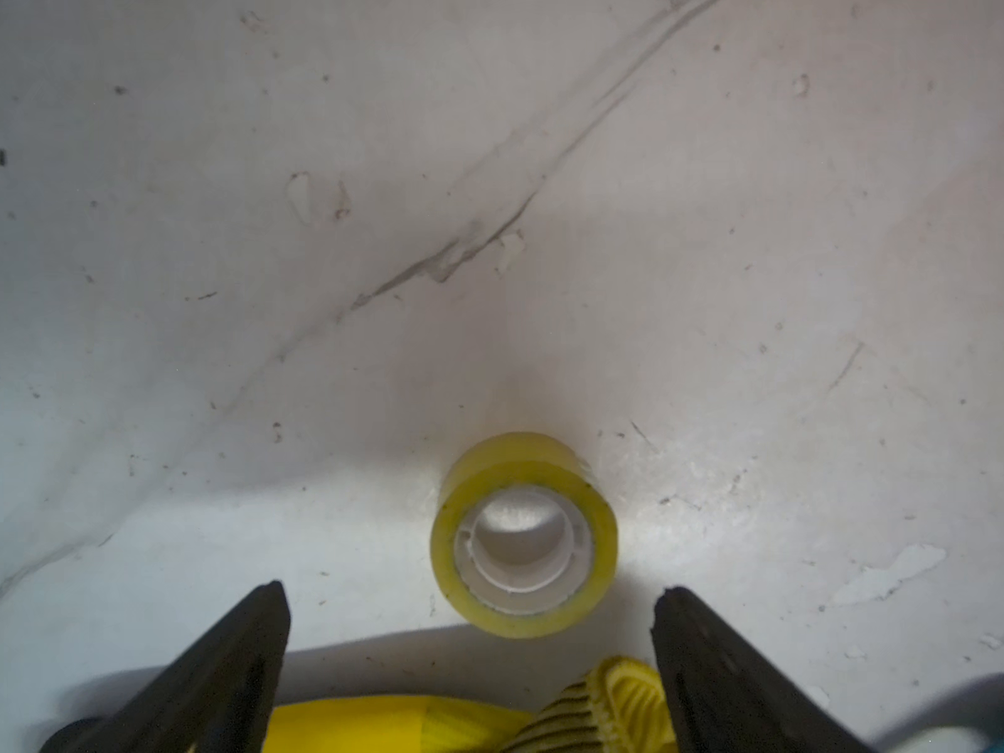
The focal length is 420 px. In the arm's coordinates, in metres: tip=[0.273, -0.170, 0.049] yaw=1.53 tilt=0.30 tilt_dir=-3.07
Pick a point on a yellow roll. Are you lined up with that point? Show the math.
Yellow roll: at (521, 594)
Going straight down, the gripper lands at: (480, 530)
Gap right in the image: about 0.012 m
Gap up in the image: about -0.013 m
Image right, in the arm's axes = (cos(yaw), sin(yaw)) = (cos(1.53), sin(1.53)) = (0.041, 0.999)
Image up, in the arm's axes = (-sin(yaw), cos(yaw)) = (-0.999, 0.041)
Move = gap right * image right + gap up * image up = 0.012 * (0.041, 0.999) + (-0.013) * (-0.999, 0.041) = (0.013, 0.011) m
New position = tip + move = (0.273, -0.170) + (0.013, 0.011) = (0.286, -0.159) m
Distance to move = sqrt(0.013^2 + 0.011^2) = 0.017 m
Lined up (within 0.02 m)? 0.017 < 0.02, so yes
